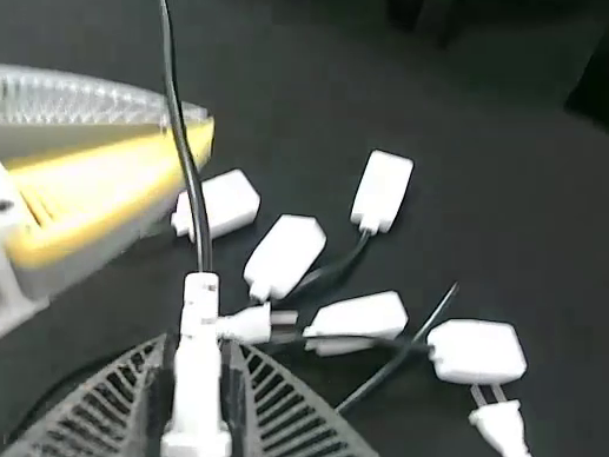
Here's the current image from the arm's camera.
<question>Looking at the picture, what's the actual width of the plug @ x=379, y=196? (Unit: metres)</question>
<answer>0.029 m.</answer>
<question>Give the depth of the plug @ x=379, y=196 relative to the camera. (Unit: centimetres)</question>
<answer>35.0 cm.</answer>
